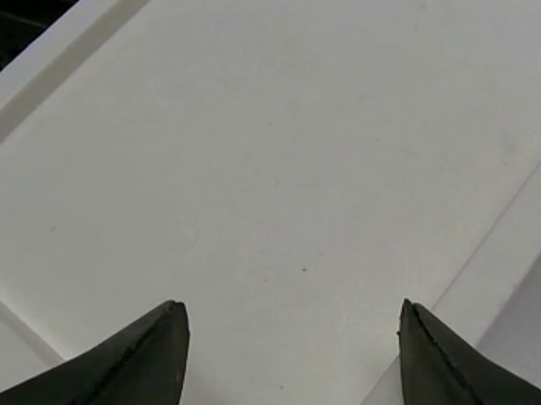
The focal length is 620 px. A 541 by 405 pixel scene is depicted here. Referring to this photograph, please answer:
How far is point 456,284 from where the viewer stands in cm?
15.8

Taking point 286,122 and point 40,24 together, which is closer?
point 286,122

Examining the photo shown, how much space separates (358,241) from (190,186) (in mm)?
62

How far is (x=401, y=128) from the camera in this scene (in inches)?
8.47

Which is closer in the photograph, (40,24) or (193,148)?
(193,148)

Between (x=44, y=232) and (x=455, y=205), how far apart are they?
139mm

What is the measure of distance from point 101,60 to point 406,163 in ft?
0.412

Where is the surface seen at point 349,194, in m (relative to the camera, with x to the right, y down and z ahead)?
(0.027, -0.003, 0.207)

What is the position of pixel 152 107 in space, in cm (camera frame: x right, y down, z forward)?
(-4.3, -3.5, 23.5)

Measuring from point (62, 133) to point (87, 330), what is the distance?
0.078 m

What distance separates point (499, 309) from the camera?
152mm

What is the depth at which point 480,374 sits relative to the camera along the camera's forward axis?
0.314 ft

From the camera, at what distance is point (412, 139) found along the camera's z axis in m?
0.213

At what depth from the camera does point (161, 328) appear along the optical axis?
128 mm

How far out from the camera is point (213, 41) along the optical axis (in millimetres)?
245

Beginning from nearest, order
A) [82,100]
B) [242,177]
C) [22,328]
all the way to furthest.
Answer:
[22,328], [242,177], [82,100]

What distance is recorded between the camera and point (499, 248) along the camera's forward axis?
160mm

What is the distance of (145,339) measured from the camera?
4.65 inches

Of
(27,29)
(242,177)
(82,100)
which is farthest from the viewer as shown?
(27,29)

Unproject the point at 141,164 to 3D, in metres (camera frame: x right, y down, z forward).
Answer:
(-0.045, -0.013, 0.225)

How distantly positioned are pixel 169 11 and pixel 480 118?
0.426 feet

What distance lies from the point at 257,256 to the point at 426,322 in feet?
0.274
